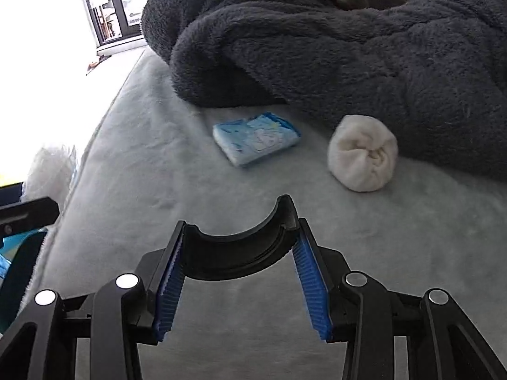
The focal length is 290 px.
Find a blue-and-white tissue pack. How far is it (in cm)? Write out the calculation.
Position in the image: (256, 138)
Endpoints: (221, 149), (289, 122)
Size in pixels = sqrt((289 - 221)**2 + (149 - 122)**2) = 73 px
Physical size ~ 7.4 cm
Distance = focal length * physical size / size in pixels = 290 * 7.4 / 73 = 29.4 cm
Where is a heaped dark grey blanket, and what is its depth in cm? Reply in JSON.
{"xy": [382, 62], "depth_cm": 26.1}
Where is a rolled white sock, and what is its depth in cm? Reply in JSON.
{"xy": [363, 152], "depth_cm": 21.6}
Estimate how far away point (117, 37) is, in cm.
214.3
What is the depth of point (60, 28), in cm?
152.9
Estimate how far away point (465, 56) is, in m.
0.217
